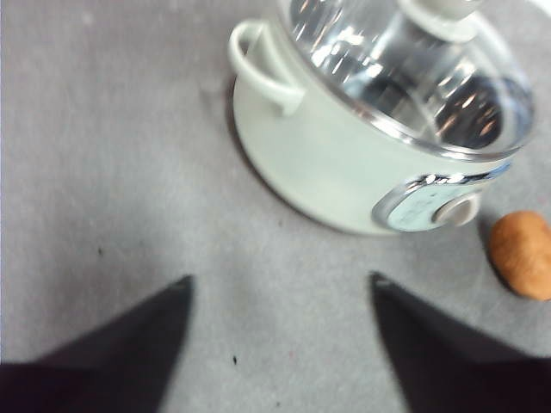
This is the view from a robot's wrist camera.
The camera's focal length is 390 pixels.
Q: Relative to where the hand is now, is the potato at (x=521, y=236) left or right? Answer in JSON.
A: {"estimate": "right"}
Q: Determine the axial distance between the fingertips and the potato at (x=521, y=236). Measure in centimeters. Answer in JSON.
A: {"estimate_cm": 23.2}
